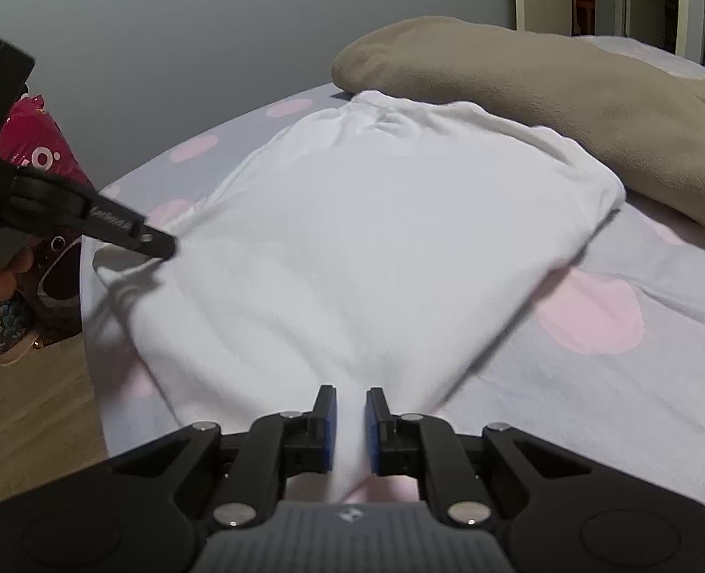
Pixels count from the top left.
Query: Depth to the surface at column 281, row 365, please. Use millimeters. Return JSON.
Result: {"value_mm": 175}
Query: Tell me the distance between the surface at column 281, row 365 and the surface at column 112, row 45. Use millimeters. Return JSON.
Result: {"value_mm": 1263}
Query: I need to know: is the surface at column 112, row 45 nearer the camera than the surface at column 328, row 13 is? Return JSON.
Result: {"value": true}
